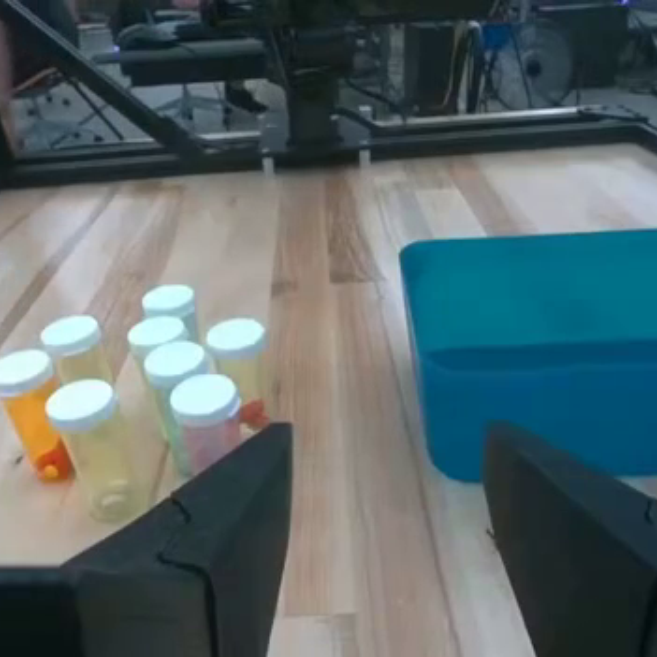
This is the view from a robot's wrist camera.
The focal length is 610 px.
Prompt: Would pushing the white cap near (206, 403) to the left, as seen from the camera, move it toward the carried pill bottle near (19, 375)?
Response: yes

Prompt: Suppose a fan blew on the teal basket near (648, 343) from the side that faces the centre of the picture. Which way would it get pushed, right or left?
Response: right

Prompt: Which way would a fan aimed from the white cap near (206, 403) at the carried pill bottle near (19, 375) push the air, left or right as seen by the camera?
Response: left

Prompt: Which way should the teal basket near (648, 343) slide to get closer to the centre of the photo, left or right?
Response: left

